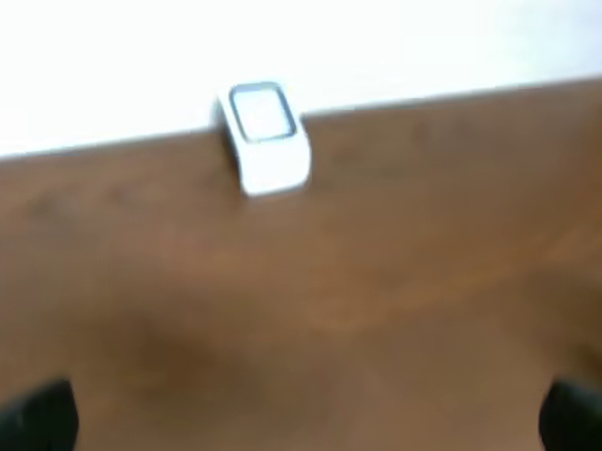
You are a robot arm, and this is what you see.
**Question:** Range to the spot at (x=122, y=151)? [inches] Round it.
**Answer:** 25 inches.

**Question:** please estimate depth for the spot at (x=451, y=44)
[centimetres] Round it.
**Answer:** 73 centimetres.

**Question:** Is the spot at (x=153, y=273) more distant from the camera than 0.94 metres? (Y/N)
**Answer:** N.

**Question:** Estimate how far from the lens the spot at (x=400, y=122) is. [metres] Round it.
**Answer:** 0.75 metres.

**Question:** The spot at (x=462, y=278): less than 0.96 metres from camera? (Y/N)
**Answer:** Y.

